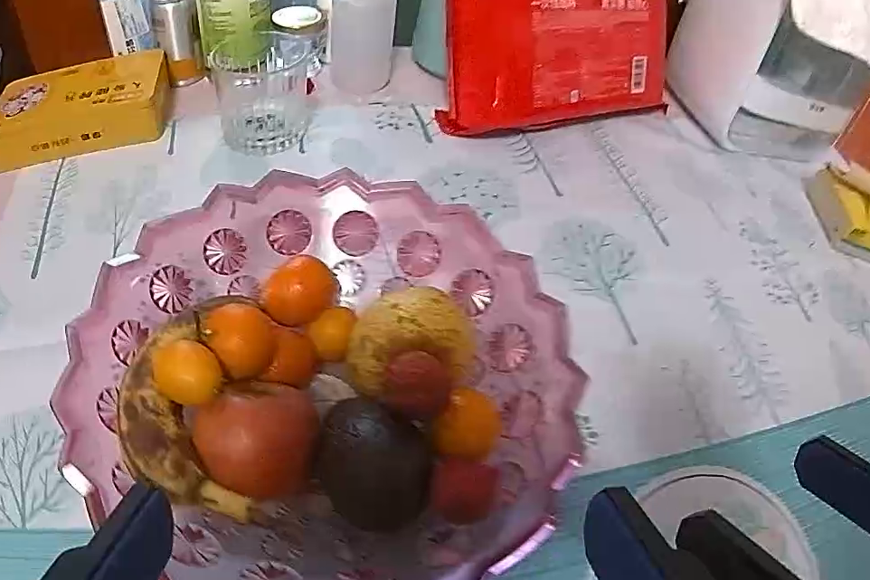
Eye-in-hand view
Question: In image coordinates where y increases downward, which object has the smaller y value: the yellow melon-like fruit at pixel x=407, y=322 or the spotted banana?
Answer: The yellow melon-like fruit.

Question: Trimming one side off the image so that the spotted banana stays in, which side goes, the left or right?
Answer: Right.

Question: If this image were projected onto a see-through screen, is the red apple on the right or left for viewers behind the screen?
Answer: Right.

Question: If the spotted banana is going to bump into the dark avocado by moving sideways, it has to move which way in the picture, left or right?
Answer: Right.

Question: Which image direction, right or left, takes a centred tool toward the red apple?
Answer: Left.

